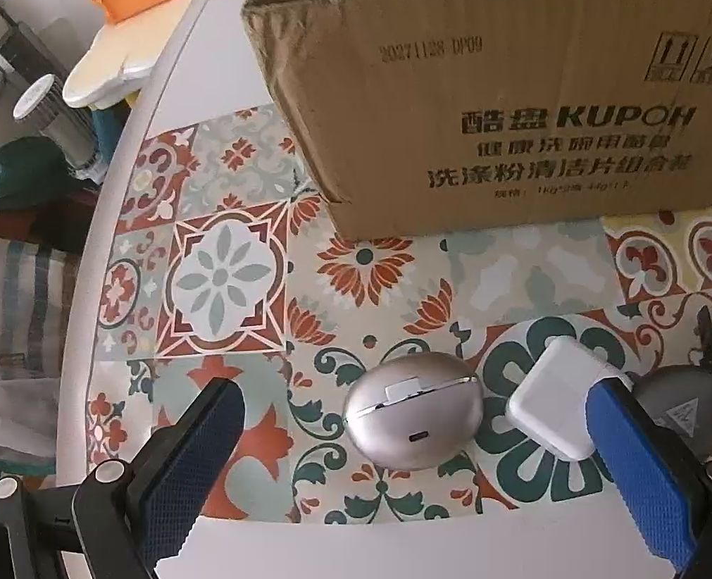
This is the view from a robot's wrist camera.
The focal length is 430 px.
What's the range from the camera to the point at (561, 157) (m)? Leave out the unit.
0.166
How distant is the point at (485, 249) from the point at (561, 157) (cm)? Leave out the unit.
7.3
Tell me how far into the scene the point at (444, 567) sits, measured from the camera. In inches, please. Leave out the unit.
6.7
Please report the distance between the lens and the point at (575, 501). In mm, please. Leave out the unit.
168
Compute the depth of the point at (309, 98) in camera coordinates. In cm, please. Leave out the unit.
14.1
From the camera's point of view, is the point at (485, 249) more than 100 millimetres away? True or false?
true
